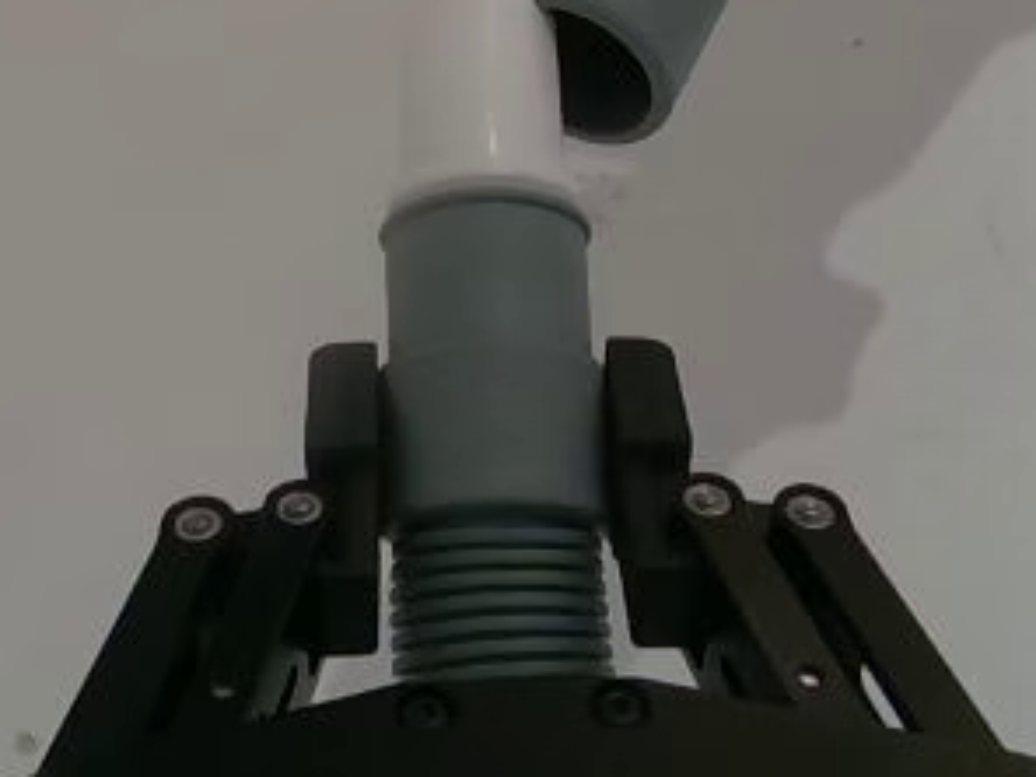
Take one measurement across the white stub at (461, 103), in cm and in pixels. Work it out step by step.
Real size ≈ 2.0 cm
Endpoints: (401, 107), (558, 98)
Size in pixels = √((558 − 401)² + (107 − 98)²) = 157 px
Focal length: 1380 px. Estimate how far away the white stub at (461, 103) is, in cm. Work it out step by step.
Distance = focal length × real size / size in pixels = 1380 × 2.0 / 157 = 17.6 cm
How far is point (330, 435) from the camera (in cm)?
15.8
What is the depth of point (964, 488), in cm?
28.9
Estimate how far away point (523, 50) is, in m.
0.174
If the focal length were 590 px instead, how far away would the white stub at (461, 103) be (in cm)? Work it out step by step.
Distance = focal length × real size / size in pixels = 590 × 2.0 / 157 = 7.5 cm
